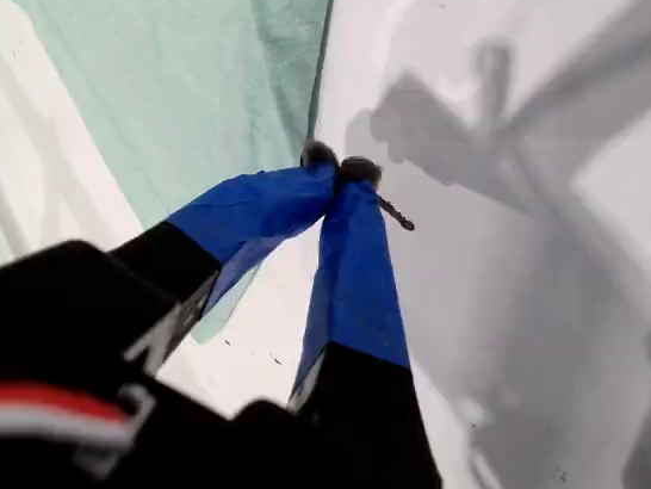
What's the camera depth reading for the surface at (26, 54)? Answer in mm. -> 356 mm.
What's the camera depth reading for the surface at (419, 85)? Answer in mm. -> 169 mm.
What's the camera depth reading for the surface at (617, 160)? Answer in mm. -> 137 mm.
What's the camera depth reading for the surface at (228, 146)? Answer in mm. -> 232 mm.
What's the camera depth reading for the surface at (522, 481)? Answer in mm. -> 181 mm.
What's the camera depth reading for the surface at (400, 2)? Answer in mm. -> 167 mm.
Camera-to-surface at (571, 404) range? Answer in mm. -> 162 mm.
